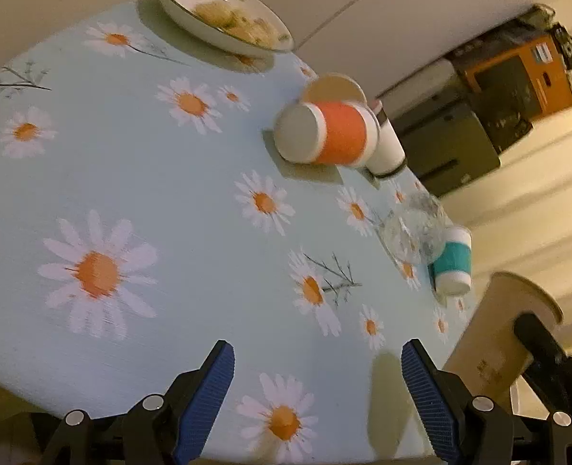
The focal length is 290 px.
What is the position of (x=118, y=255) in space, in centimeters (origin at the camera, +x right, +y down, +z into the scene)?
(-8.8, 0.9, 13.6)

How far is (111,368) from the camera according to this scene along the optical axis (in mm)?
108

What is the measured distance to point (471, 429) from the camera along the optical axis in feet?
0.18

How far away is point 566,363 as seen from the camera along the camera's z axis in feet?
0.34

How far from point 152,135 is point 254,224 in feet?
0.32

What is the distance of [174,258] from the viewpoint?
0.16 metres

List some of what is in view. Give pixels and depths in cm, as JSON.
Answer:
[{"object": "orange box", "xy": [524, 80], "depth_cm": 90.3}, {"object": "orange-banded white cup", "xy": [328, 132], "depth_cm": 24.0}]

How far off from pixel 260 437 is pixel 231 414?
0.02 meters

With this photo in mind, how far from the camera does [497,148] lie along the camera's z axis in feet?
3.46

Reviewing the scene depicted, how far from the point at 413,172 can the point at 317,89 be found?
108.6 centimetres

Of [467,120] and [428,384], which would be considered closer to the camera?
[428,384]

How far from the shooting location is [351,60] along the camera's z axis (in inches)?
53.22

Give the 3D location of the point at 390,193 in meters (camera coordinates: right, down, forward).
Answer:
(0.152, -0.060, 0.415)

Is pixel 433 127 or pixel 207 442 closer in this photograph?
pixel 207 442

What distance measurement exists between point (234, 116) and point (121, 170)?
12.3 cm

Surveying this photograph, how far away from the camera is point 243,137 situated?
0.24m

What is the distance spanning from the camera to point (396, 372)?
24.4cm

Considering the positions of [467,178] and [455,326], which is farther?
[467,178]
